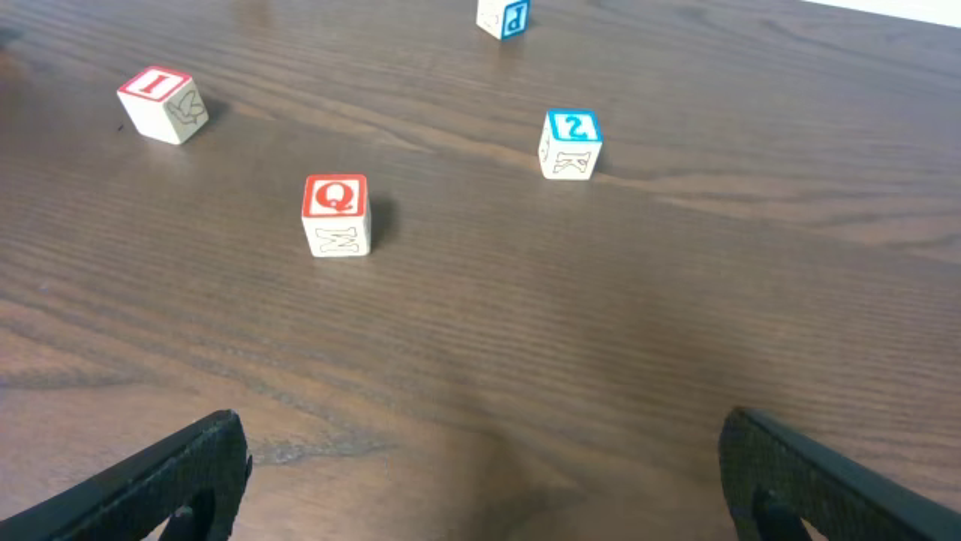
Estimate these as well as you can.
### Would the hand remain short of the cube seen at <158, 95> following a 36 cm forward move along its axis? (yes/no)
No.

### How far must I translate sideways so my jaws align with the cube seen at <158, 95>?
Left 18.4 cm.

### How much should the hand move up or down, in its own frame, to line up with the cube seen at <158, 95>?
Up 4.6 cm.

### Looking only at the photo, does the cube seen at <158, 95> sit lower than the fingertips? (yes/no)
No.

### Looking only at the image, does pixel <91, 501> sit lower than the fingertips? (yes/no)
Yes.

